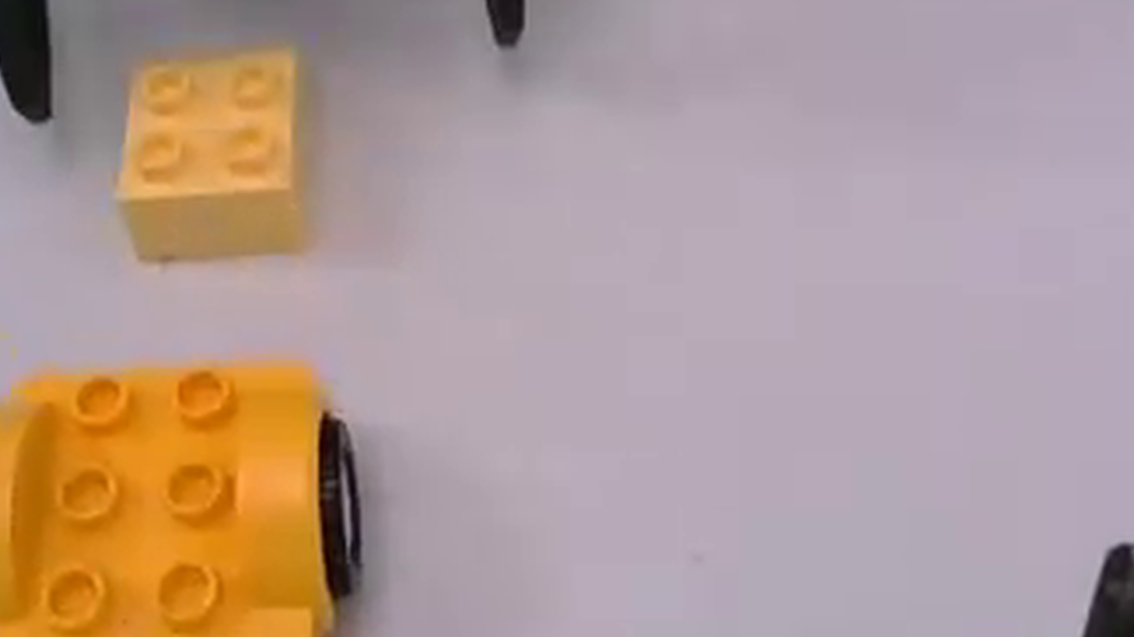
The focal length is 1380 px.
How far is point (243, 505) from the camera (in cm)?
19.3
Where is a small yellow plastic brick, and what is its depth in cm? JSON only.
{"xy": [211, 148], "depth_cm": 25.4}
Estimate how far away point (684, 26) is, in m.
0.29
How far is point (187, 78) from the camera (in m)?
0.26
